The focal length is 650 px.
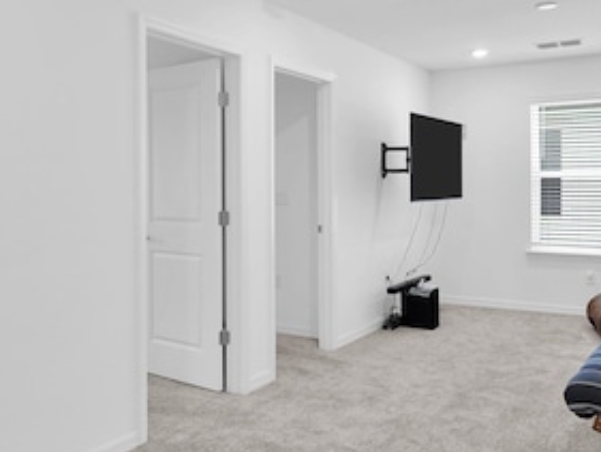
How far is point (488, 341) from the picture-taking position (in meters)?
5.07

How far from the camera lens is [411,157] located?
16.9ft

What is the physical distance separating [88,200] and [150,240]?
1.37m

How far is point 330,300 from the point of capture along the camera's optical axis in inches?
192

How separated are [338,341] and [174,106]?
2158 millimetres

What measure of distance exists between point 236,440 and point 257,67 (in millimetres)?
2127

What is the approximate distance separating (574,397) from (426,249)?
150 inches

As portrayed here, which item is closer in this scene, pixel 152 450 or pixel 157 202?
pixel 152 450

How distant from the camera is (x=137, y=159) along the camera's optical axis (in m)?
3.04

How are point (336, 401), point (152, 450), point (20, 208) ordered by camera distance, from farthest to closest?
point (336, 401), point (152, 450), point (20, 208)

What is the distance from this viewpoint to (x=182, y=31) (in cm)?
329

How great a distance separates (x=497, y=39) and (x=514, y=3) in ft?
3.47

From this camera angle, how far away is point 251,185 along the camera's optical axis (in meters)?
3.87

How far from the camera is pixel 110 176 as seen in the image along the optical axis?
2.93 m

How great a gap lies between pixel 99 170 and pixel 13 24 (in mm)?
699

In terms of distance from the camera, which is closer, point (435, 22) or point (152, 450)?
point (152, 450)

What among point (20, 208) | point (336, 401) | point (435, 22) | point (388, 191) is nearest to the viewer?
point (20, 208)

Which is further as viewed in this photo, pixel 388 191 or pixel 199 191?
pixel 388 191

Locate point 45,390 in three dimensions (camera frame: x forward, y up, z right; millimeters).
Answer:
(2712, -666, -1041)

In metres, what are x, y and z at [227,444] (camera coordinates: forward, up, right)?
(3.16, -1.03, -0.34)

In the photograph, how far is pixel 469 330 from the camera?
17.8 feet

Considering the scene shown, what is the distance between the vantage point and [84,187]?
9.25ft

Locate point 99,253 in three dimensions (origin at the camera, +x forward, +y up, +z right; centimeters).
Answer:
(290, -12, -89)
